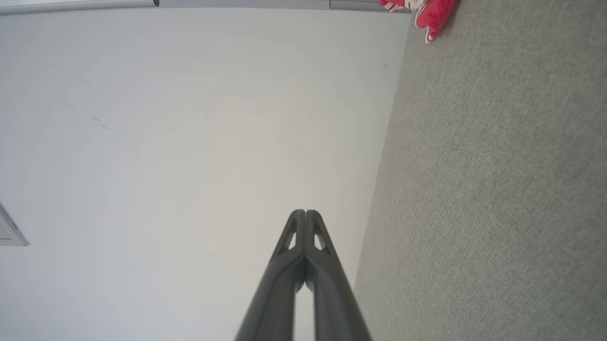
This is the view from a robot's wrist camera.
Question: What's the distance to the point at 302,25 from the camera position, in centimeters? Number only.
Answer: 49.9

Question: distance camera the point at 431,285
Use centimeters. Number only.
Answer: 22.3

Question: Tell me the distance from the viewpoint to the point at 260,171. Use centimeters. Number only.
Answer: 62.5

